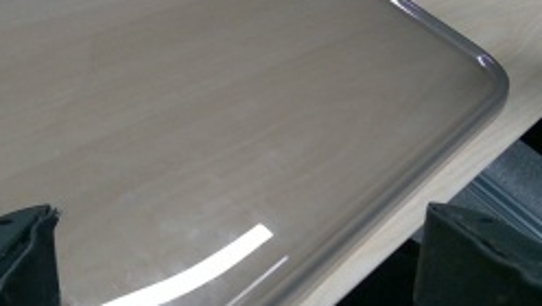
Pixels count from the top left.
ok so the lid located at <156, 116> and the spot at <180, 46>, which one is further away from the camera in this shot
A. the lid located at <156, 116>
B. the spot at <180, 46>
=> B
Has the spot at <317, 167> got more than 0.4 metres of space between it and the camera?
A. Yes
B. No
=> B
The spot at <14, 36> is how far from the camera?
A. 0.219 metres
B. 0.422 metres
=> A
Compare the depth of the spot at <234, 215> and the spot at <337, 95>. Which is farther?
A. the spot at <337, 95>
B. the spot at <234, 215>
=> A
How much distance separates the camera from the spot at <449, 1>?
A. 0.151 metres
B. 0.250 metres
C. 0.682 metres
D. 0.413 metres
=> D
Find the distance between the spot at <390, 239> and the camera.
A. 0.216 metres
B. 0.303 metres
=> A
